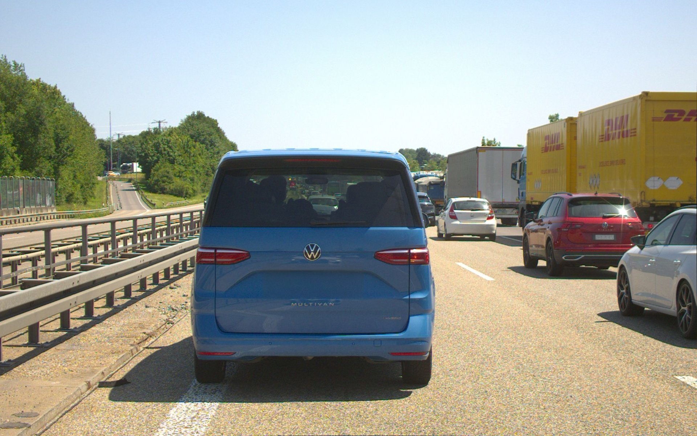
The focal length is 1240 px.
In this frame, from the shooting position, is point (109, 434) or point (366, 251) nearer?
point (109, 434)

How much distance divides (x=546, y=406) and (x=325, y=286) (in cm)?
184

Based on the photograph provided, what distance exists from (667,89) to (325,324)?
72.7ft

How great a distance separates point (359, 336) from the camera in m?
9.15

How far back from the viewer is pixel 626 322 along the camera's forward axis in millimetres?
15136

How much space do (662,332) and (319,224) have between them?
6.29m

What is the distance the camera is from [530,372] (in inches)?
422

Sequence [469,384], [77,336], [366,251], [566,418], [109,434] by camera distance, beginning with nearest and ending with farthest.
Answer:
[109,434] < [566,418] < [366,251] < [469,384] < [77,336]

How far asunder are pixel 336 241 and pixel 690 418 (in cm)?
279

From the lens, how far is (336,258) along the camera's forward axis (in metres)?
9.14

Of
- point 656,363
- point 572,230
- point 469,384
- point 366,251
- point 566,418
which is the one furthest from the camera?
point 572,230

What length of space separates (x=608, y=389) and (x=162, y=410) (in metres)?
3.50

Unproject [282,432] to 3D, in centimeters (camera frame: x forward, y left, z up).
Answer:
(800, 41, -140)

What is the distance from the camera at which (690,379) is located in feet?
34.2

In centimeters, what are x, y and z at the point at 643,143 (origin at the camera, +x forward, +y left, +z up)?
(3055, -729, 171)

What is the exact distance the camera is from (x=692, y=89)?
1162 inches

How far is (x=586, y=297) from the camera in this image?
18765mm

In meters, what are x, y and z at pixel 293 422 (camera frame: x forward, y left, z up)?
(8.33, 0.35, -1.39)

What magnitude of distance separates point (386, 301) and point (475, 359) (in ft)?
8.50

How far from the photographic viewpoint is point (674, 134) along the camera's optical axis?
2974cm

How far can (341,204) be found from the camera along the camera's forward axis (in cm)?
926

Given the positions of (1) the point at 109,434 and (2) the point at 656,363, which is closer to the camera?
(1) the point at 109,434

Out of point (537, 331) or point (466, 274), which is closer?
point (537, 331)
